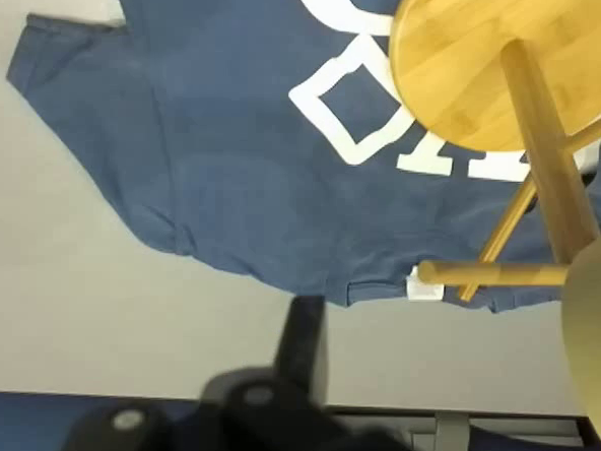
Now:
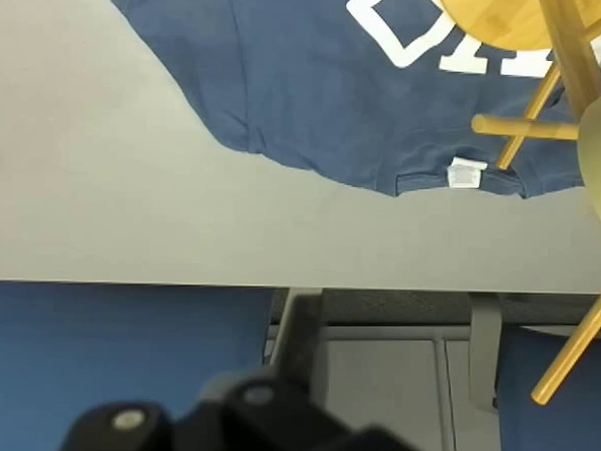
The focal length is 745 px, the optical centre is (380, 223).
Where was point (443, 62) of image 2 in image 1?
[401, 161]
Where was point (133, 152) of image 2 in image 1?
[40, 250]
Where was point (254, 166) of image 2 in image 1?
[182, 269]
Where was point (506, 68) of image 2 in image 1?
[473, 170]
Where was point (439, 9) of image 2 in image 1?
[396, 102]
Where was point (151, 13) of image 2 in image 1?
[57, 95]
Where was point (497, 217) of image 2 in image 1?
[463, 331]
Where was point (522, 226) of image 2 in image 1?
[491, 341]
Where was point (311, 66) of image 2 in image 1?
[247, 160]
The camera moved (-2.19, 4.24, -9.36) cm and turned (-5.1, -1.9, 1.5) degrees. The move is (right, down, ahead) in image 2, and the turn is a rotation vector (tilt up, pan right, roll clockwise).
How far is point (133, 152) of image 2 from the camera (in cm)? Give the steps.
Same point in image 1: (40, 250)
Lens distortion: small
Without the rotation = (40, 250) rotated by (5.1, 1.9, -1.5) degrees = (69, 192)
Disparity in x = 69 - 133 = -64 px
Pixels from centre = 69 - 380 = -311 px
Depth = (focal length * move right - pixels from centre * move ahead) / disparity = (745 * (-2.19) - (-311) * (-9.36)) / (-64) = (-1631.55 - 2910.96) / (-64) = -4542.51 / (-64) = 71.0 cm
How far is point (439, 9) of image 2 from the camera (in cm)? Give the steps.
Same point in image 1: (396, 102)
Lens distortion: small
Without the rotation = (396, 102) rotated by (5.1, 1.9, -1.5) degrees = (417, 32)
Disparity in y = 32 - 9 = 23 px
Pixels from centre = 32 - 223 = -191 px
Depth = (focal length * move down - pixels from centre * move ahead) / disparity = (745 * 4.24 - (-191) * (-9.36)) / 23 = (3158.8 - 1787.76) / 23 = 1371.04 / 23 = 59.6 cm
